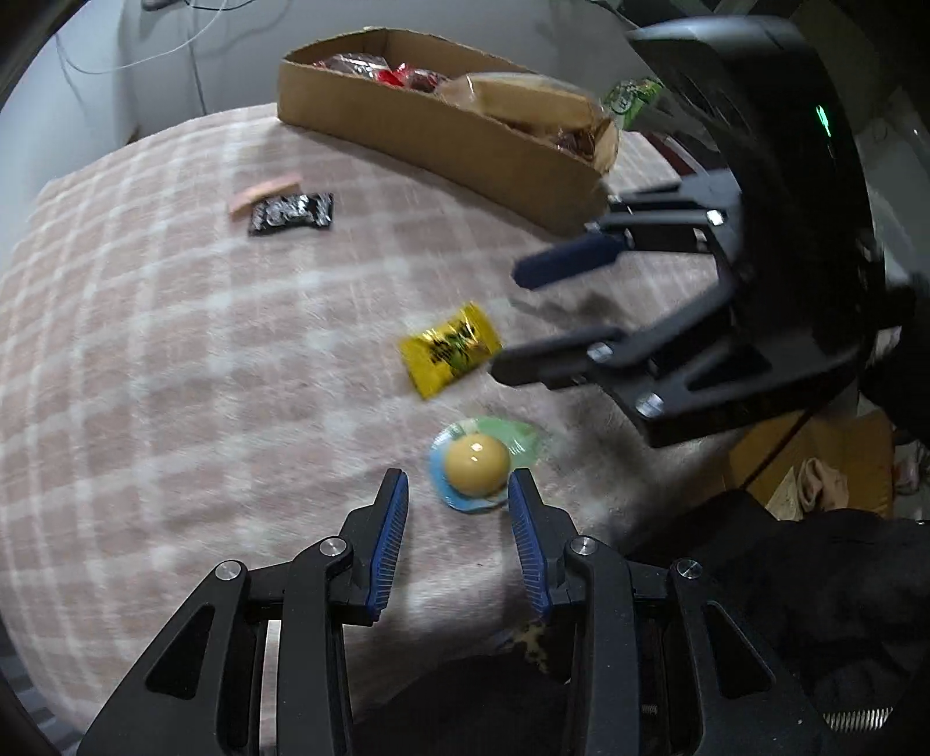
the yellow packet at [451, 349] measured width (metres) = 0.03
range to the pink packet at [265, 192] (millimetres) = 168
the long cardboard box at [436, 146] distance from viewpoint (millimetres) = 197
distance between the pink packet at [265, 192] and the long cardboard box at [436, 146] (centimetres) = 11
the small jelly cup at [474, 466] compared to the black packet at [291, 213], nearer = small jelly cup
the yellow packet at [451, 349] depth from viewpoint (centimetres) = 16
